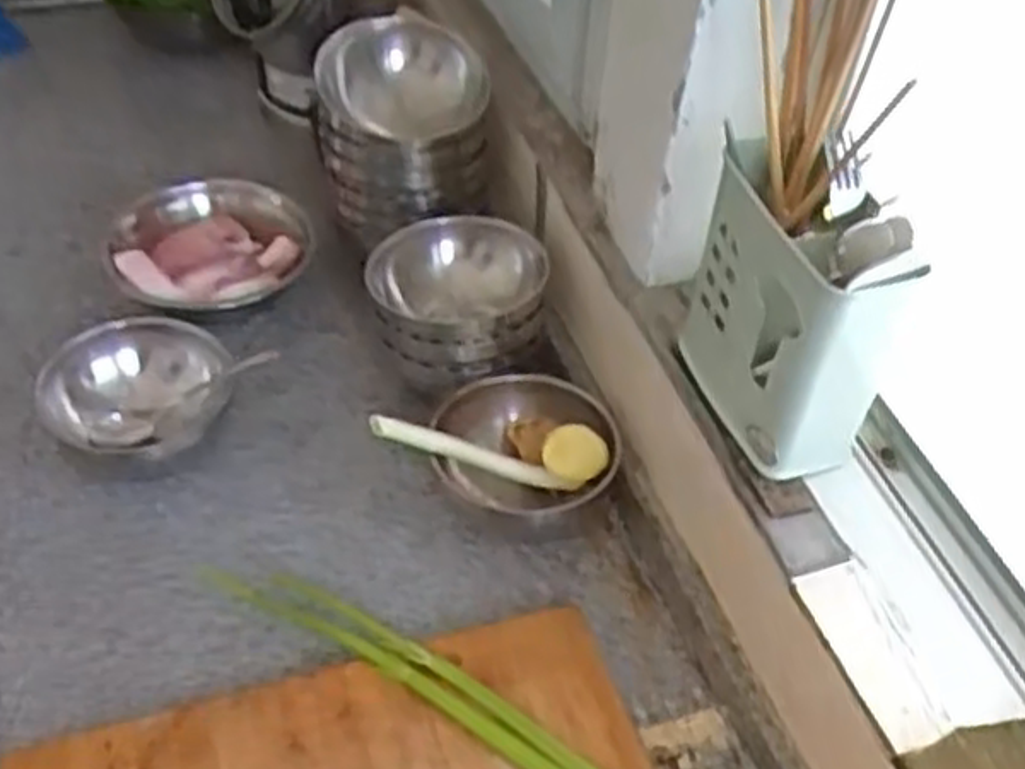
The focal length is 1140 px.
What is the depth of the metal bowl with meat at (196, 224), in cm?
103.8
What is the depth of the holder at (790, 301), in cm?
71.0
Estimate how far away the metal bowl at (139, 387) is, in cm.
89.9
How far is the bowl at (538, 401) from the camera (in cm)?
88.9
